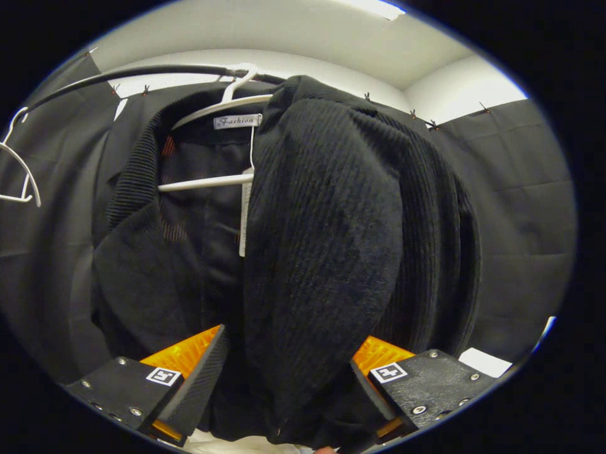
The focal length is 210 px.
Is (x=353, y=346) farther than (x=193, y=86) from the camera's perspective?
No

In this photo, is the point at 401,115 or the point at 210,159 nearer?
the point at 210,159

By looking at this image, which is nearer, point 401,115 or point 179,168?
point 179,168

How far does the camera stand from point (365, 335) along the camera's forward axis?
8.3cm

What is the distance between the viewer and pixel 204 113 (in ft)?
0.531

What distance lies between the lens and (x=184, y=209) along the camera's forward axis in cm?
17.7

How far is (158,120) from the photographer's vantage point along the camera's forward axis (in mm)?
134

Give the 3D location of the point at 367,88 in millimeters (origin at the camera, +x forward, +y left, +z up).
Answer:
(1979, -937, 2046)

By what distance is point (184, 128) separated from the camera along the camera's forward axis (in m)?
0.168

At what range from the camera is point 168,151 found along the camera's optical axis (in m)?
0.169

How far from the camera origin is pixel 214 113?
0.166m

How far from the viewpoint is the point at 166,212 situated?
16.7 cm

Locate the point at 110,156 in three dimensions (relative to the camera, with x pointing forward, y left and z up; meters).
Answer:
(0.580, 0.905, 0.411)

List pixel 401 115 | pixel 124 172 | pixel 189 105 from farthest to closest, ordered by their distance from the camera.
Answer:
pixel 401 115 > pixel 189 105 > pixel 124 172

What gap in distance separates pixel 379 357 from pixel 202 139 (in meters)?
0.250

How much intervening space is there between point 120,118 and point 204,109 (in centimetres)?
107.5

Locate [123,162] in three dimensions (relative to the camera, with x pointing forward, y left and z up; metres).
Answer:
(0.641, 0.846, 0.373)

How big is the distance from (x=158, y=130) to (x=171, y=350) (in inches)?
8.50

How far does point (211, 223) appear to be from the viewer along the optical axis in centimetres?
18.1

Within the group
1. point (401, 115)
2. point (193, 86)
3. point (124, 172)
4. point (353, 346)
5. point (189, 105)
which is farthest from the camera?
point (401, 115)

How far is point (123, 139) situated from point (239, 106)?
1010mm

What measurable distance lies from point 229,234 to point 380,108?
1358mm

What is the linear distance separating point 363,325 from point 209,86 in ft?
4.339
